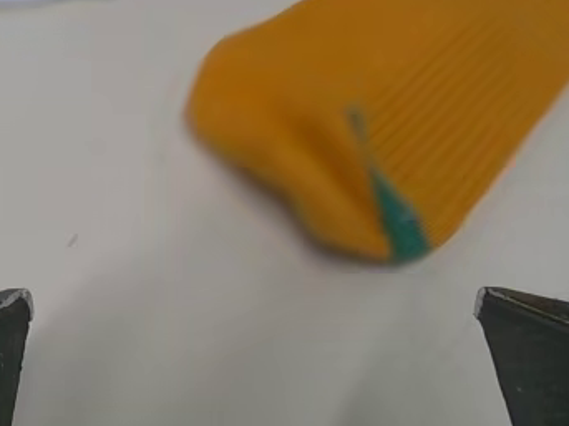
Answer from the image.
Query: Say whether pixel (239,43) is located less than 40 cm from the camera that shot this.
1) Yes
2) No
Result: 1) Yes
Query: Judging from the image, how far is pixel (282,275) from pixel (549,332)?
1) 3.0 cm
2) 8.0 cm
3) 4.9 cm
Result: 2) 8.0 cm
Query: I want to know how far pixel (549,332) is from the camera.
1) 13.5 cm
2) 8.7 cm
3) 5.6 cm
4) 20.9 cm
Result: 2) 8.7 cm
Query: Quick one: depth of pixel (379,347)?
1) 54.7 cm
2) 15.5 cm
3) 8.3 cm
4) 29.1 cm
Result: 2) 15.5 cm
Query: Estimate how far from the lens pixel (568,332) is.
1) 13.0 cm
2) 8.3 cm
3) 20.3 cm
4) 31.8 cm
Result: 2) 8.3 cm
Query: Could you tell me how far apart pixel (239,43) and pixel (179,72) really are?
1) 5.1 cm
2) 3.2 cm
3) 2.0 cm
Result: 3) 2.0 cm
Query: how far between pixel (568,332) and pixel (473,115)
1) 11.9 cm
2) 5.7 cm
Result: 1) 11.9 cm
